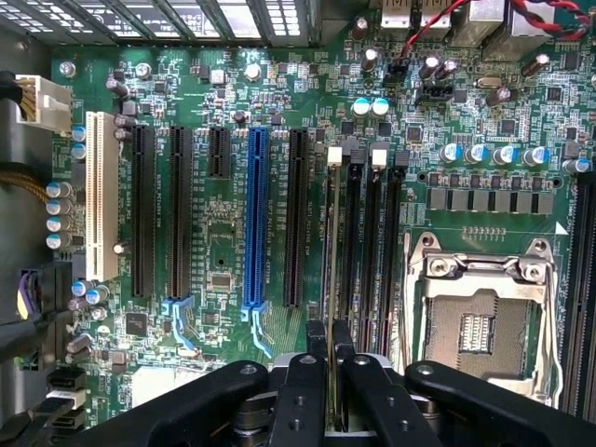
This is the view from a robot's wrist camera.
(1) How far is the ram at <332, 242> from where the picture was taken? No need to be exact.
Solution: The distance between the lens and the ram at <332, 242> is 186 mm.
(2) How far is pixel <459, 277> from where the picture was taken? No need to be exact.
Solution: The distance between the lens and pixel <459, 277> is 181 mm.
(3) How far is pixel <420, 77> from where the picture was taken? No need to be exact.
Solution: The distance between the lens and pixel <420, 77> is 182 mm.
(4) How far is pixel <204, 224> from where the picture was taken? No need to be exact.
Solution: The distance between the lens and pixel <204, 224> is 196 mm.
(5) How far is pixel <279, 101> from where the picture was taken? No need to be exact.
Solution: The distance between the lens and pixel <279, 101> is 189 mm.
